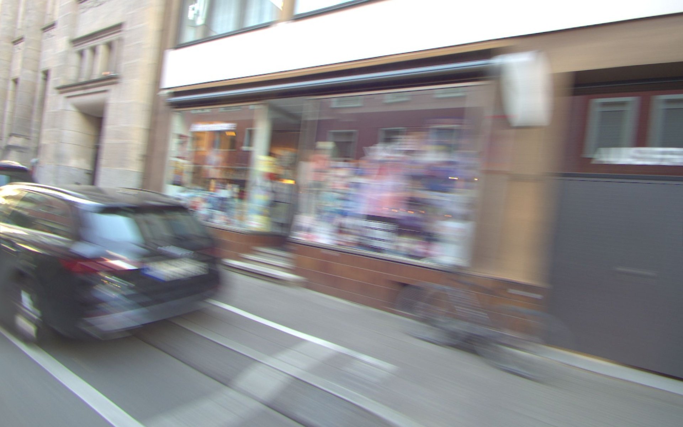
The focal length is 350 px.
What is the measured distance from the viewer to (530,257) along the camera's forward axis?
4.49m

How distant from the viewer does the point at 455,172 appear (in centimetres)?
564

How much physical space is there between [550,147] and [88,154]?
1305 centimetres

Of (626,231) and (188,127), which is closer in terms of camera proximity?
(626,231)

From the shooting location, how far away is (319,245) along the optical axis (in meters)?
6.04

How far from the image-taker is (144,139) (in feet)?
29.9

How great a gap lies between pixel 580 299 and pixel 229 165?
9358 mm

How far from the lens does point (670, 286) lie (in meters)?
4.08

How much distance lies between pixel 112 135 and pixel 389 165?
313 inches

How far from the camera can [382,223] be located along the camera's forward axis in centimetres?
562

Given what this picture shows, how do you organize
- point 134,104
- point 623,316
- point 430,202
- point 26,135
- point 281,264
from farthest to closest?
point 26,135
point 134,104
point 281,264
point 430,202
point 623,316

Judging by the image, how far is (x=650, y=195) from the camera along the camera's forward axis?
4.20 meters

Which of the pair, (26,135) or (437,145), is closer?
(437,145)

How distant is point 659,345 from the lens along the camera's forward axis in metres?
4.09

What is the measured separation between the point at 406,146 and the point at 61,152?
36.9 feet

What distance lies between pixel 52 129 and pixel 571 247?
14.6 metres

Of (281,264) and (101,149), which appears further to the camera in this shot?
(101,149)

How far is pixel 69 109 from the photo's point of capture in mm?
11086

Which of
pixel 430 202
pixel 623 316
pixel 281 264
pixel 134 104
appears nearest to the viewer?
pixel 623 316

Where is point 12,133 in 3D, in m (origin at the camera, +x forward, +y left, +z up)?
(13.80, 13.01, 3.38)

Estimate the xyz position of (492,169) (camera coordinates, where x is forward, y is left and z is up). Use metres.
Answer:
(4.15, -1.76, 0.60)

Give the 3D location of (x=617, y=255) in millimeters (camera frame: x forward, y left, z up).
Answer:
(4354, -3397, -387)

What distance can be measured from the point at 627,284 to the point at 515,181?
5.79 feet
